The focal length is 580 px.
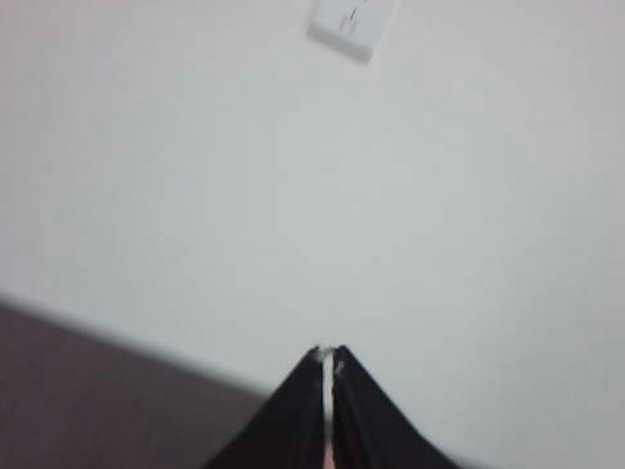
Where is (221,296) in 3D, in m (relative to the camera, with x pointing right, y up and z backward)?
(-0.118, -0.080, -0.764)

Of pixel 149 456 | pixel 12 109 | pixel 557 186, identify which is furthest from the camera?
pixel 557 186

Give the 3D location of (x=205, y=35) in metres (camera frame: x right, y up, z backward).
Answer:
(-0.127, 0.238, -0.704)

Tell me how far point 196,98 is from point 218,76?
3.8 cm

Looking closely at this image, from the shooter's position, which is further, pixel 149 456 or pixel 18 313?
pixel 18 313

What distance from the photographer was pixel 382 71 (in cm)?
72.9

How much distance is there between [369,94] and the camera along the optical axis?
73.4 centimetres

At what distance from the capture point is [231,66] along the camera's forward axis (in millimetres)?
713

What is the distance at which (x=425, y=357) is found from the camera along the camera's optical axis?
0.803 meters

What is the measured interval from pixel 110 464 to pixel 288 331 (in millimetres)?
297

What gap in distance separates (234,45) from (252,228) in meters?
0.224

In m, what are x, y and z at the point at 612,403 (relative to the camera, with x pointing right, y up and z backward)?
(0.426, -0.240, -0.829)

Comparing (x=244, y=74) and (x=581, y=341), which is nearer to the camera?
(x=244, y=74)

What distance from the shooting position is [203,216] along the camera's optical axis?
741 millimetres

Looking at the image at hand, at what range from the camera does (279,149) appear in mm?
737

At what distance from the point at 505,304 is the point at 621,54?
0.358m

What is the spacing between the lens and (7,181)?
706 millimetres

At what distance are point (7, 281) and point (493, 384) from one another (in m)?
0.647

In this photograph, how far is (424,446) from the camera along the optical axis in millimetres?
83

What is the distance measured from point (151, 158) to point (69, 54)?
0.149m

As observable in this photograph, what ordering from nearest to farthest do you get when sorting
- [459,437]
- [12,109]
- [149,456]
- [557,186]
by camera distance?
1. [149,456]
2. [12,109]
3. [557,186]
4. [459,437]

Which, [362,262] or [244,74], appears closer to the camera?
[244,74]

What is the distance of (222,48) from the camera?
2.323 ft
